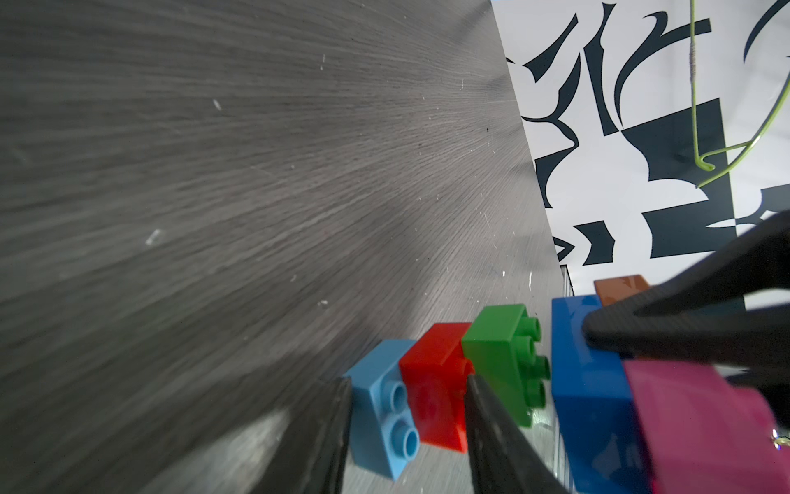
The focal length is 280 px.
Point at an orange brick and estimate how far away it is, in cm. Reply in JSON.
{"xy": [619, 287], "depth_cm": 11.0}
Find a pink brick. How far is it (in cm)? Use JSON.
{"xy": [701, 419], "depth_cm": 5.5}
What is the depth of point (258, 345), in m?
0.08
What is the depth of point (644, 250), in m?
0.56
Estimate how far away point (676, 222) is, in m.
0.52
